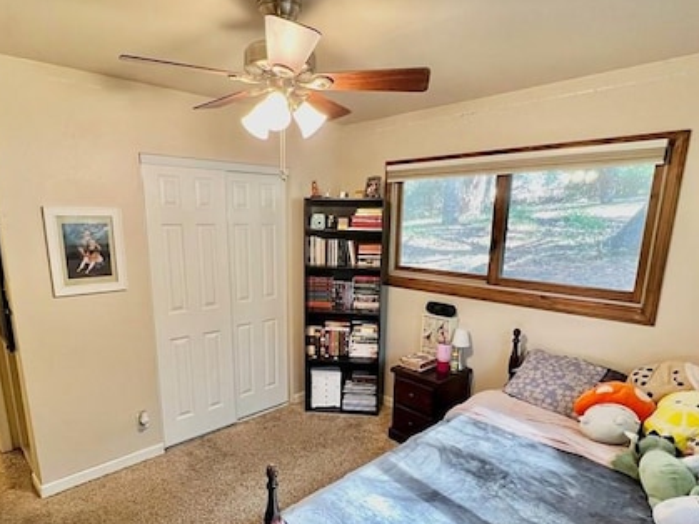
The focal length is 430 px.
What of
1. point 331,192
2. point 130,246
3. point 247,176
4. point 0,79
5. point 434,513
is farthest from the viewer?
point 331,192

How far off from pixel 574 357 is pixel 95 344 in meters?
2.95

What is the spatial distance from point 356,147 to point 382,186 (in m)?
0.48

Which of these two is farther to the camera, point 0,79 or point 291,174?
point 291,174

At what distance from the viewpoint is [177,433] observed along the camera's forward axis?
2914 mm

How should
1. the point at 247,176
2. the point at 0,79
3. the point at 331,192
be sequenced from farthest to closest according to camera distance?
1. the point at 331,192
2. the point at 247,176
3. the point at 0,79

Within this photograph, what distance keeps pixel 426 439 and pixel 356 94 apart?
2.18m

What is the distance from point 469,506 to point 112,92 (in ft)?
9.32

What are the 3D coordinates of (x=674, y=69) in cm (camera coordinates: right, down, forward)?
(162, -94, 237)

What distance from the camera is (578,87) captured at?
2679 mm

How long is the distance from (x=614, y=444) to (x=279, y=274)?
99.6 inches

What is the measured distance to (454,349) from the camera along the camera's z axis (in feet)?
10.3

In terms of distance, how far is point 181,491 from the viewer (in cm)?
239

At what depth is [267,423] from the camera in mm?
3309

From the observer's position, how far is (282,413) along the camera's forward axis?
11.5 feet

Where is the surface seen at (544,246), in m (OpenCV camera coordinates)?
(1.28, -0.08, 2.92)

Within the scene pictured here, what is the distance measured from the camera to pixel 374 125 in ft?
12.2

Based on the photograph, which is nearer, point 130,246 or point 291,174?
point 130,246

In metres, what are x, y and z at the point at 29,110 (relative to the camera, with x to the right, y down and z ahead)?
(-1.68, -0.77, 2.25)

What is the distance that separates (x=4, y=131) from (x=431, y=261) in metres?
2.84

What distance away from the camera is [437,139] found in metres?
3.32

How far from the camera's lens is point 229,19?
1.86 meters
